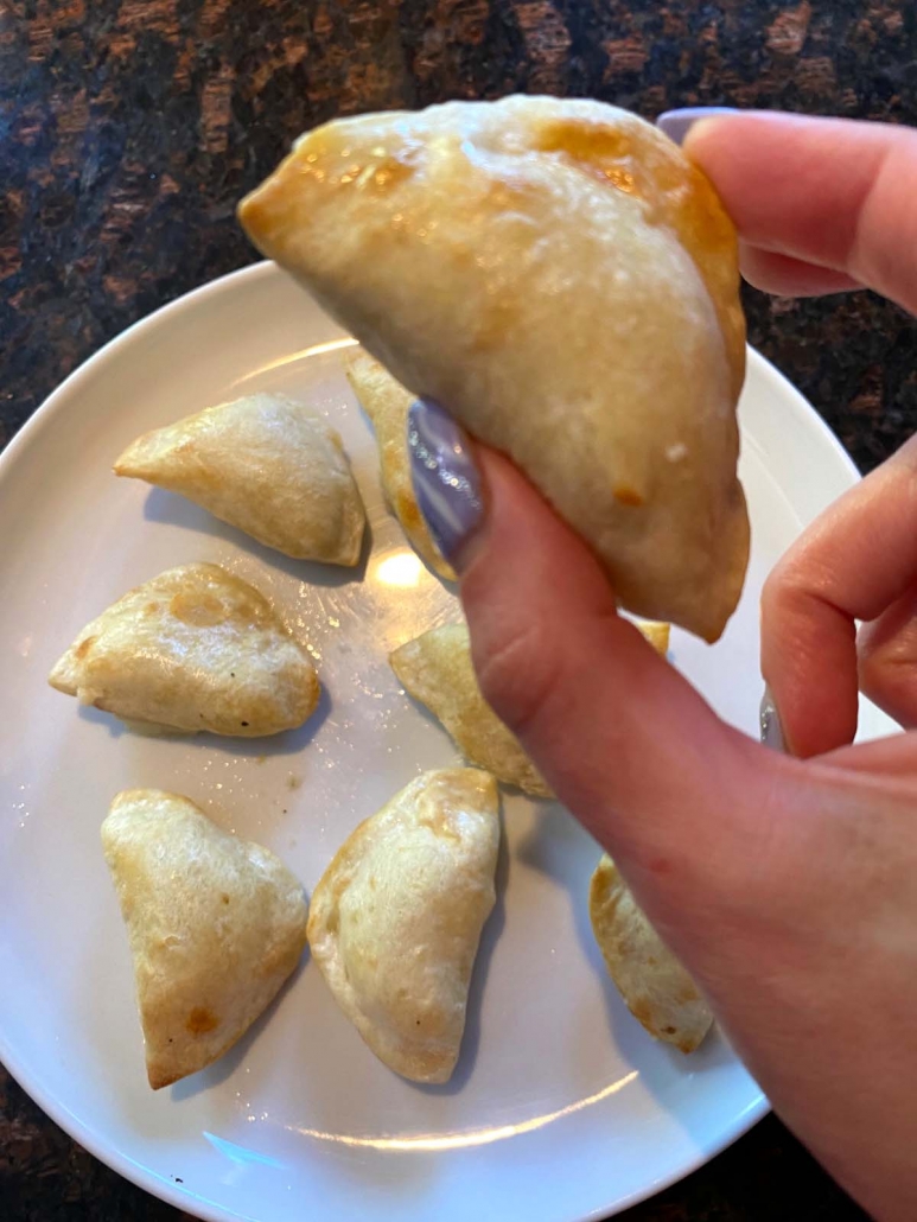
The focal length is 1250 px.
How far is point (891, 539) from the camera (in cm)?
25.2
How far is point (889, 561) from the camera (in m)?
0.253
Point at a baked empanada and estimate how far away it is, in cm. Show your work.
Location: (545, 313)
Endpoints: (361, 115), (746, 562)
Apparent size = √((746 − 361)² + (562 − 115)²) = 590 px
Real size ≈ 8.3 cm
Distance = focal length × real size ÷ apparent size = 1250 × 8.3 ÷ 590 = 17.6 cm
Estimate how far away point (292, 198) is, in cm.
17.5
